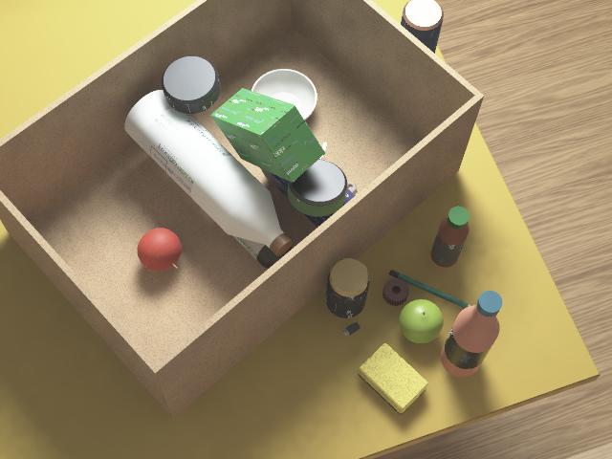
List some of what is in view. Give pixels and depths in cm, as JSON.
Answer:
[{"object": "bottle", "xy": [206, 171], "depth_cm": 141.1}, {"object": "sponge", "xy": [392, 379], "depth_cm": 140.2}]

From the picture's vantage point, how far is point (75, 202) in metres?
1.543

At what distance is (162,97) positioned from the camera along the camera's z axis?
4.819 ft

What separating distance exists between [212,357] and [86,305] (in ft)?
0.601

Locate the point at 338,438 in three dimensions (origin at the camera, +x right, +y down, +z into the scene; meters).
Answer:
(0.047, 0.298, 1.395)

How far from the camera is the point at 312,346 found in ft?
4.765

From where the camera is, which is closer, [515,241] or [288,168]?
[288,168]

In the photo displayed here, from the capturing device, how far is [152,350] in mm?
1441

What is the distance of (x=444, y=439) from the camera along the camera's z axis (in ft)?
6.886

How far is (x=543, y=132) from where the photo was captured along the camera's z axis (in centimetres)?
243.3

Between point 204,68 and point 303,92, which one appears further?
point 303,92

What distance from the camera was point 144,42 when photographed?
141.3 cm

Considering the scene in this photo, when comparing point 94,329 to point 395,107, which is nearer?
point 94,329

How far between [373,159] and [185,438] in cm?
53.5

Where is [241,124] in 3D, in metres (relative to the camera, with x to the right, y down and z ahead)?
(-0.090, -0.146, 1.366)

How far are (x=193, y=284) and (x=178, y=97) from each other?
0.930 ft

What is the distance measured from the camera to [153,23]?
169.7cm

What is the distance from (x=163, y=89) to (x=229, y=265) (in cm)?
28.4
